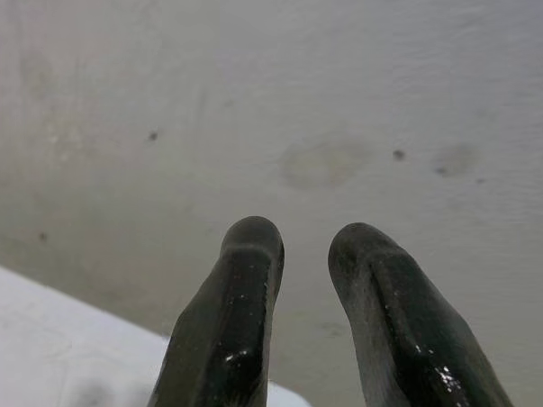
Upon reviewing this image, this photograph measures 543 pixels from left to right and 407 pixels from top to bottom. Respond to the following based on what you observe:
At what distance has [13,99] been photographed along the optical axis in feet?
1.45

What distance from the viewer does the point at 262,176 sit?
13.33 inches

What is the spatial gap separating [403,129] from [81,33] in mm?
329

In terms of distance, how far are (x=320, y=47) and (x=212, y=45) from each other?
0.10m

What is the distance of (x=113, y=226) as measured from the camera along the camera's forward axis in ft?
1.45

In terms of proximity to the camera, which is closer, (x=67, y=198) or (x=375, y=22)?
(x=375, y=22)

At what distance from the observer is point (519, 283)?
0.28 m

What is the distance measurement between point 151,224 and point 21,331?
0.17 meters

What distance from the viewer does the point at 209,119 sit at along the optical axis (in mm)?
343

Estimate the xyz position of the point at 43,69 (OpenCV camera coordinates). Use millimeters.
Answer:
(-251, -147, 409)

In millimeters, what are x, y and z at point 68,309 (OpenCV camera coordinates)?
(-157, 82, 287)

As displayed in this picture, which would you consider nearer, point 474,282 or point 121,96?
point 474,282

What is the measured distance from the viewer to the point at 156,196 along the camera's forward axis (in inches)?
15.72

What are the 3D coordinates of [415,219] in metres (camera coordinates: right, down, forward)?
(0.117, 0.013, 0.292)

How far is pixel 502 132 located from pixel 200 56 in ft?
0.82

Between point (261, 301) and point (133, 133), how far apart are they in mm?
361

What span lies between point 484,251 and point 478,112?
0.11 meters

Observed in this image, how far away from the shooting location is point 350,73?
0.28m

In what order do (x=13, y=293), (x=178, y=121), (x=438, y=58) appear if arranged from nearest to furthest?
(x=438, y=58)
(x=13, y=293)
(x=178, y=121)

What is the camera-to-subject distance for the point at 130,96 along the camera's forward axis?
373 millimetres

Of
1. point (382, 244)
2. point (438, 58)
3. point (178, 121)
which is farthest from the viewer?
point (178, 121)

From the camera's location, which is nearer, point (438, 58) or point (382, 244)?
point (382, 244)

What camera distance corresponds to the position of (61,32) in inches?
15.11
